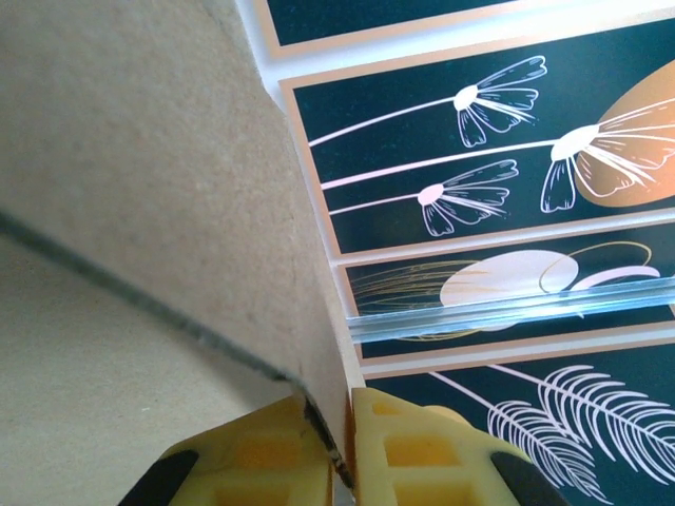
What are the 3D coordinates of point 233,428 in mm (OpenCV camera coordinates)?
(-18, 30, 72)

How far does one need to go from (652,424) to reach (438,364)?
1.216 feet

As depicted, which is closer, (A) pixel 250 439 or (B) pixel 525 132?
(A) pixel 250 439

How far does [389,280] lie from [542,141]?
1.138 feet

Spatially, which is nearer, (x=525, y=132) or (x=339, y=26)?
(x=339, y=26)

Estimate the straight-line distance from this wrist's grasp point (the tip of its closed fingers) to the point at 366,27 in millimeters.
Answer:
337

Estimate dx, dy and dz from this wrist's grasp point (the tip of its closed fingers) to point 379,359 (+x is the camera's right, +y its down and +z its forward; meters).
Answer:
(0.088, 0.180, 0.760)

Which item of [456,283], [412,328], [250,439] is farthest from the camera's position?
[412,328]

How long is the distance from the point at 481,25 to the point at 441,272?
17.26 inches

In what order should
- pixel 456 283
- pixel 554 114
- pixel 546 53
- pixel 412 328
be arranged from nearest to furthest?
pixel 546 53 < pixel 554 114 < pixel 456 283 < pixel 412 328

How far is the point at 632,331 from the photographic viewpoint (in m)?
0.798

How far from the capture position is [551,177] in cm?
52.6

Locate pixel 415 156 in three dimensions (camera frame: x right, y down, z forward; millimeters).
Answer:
(91, -114, 479)

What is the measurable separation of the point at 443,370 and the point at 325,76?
630 mm

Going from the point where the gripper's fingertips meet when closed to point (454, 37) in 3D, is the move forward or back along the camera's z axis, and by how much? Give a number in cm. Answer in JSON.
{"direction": "forward", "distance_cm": 26.4}

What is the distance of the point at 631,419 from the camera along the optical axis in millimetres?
725

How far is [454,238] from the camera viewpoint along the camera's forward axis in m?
0.635

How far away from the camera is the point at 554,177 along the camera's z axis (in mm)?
526

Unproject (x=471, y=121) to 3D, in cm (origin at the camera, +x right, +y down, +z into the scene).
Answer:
(14.5, -14.2, 44.0)

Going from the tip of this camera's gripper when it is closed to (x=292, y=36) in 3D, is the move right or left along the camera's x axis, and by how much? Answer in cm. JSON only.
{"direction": "left", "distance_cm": 3.7}

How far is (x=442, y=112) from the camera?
42.7cm

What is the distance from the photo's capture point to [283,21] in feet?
1.099

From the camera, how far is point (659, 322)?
31.43 inches

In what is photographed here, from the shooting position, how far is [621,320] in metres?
0.810

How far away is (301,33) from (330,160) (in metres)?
0.152

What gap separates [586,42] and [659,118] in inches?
6.27

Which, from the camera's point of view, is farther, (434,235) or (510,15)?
(434,235)
